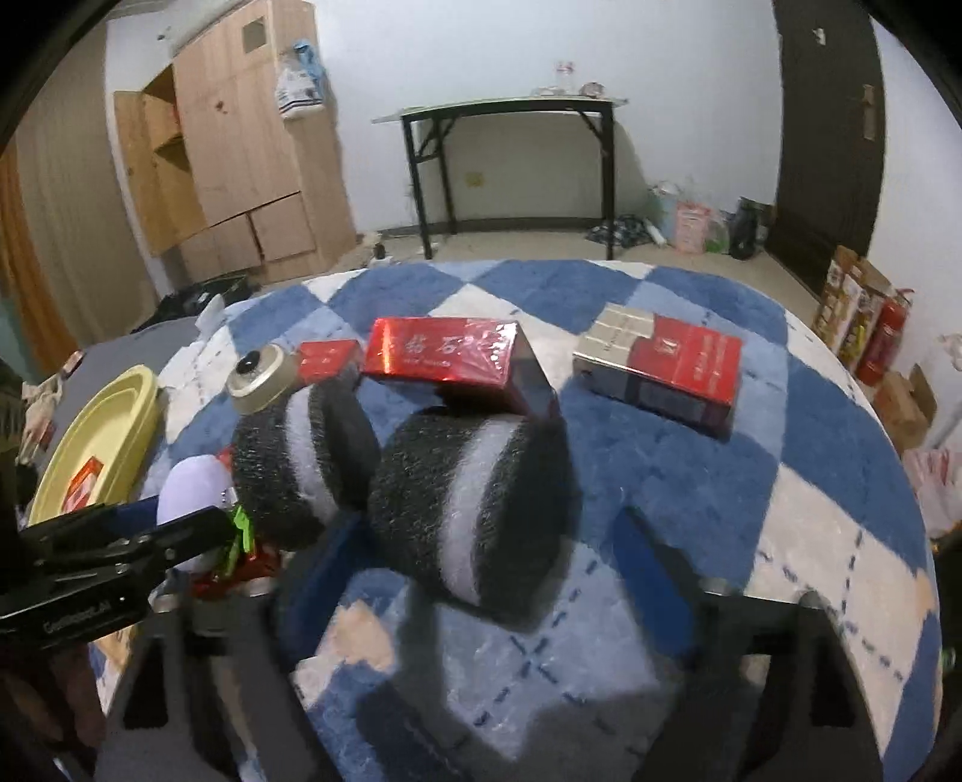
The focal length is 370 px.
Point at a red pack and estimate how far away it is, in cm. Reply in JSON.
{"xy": [482, 365], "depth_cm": 11.1}
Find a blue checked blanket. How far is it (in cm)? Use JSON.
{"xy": [412, 688], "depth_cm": 11.3}
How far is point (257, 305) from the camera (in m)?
0.36
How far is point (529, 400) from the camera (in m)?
0.12
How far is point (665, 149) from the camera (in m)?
1.37
